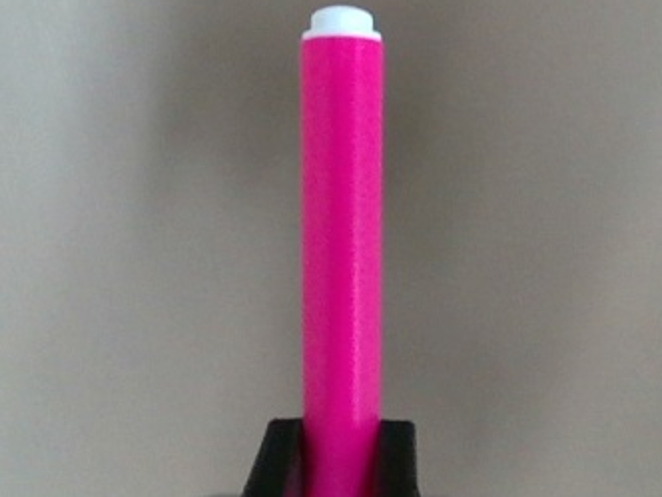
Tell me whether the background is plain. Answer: Yes, the background is a plain greyish surface.
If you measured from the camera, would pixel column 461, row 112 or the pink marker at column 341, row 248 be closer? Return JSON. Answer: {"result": "pink marker at column 341, row 248"}
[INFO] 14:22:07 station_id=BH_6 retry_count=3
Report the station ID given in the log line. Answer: The station ID is BH_6.
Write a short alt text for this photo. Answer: A bright pink marker with a white end is held upright between black gripper fingers against a plain greyish background.
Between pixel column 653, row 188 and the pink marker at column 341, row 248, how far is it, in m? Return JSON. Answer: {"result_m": 0.209}
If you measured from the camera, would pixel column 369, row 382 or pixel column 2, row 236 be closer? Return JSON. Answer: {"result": "pixel column 369, row 382"}
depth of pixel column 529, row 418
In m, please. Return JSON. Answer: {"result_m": 0.351}
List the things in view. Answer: pink marker, black gripper fingers, plain greyish surface
